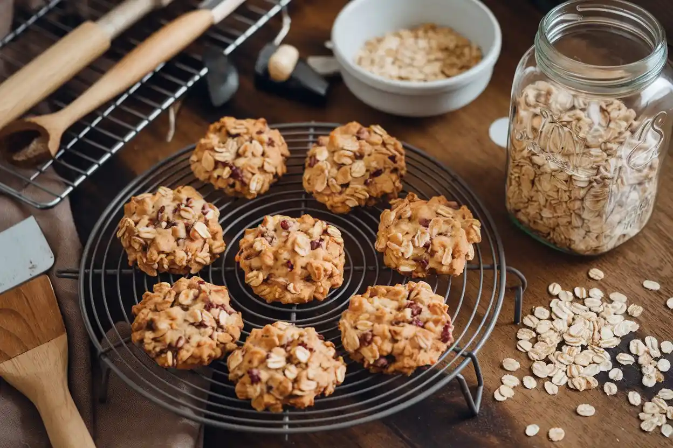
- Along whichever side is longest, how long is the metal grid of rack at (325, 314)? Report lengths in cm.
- about 28.2 cm
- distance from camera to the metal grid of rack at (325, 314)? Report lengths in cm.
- about 68.5 cm
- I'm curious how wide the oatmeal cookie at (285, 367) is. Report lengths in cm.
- about 6.6 cm
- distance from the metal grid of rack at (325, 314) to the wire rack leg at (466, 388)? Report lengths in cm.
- about 9.7 cm
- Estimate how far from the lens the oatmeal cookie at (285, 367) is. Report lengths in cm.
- about 62.7 cm
